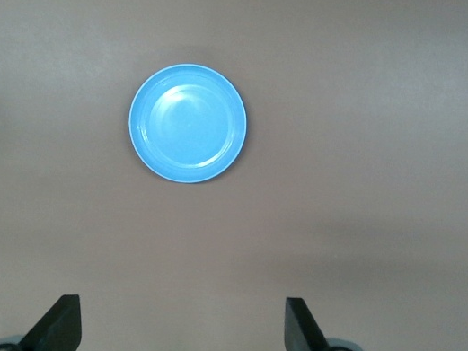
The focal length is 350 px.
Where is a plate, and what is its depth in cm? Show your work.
Pixel: (187, 117)
Edges: (187, 64), (187, 182)
Apparent span = 182 - 64 = 118 px
Actual span: about 19.9 cm
Depth = focal length * actual span / apparent span = 350 * 19.9 / 118 = 59.0 cm
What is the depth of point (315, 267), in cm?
63.8
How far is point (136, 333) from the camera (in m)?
0.67
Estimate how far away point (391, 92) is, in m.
0.59
